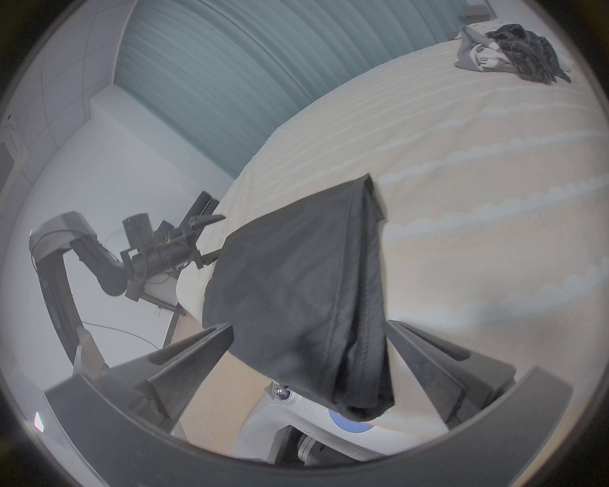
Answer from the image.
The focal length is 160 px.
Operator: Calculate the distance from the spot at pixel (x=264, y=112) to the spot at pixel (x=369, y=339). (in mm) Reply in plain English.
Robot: Somewhere around 1945 millimeters.
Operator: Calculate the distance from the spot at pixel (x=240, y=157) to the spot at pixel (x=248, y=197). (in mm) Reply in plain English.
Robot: Somewhere around 1854 millimeters.
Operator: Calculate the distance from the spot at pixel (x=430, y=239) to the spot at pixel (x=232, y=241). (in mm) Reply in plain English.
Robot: Somewhere around 312 millimeters.
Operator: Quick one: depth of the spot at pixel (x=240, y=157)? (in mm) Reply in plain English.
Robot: The spot at pixel (x=240, y=157) sits about 1925 millimeters away.
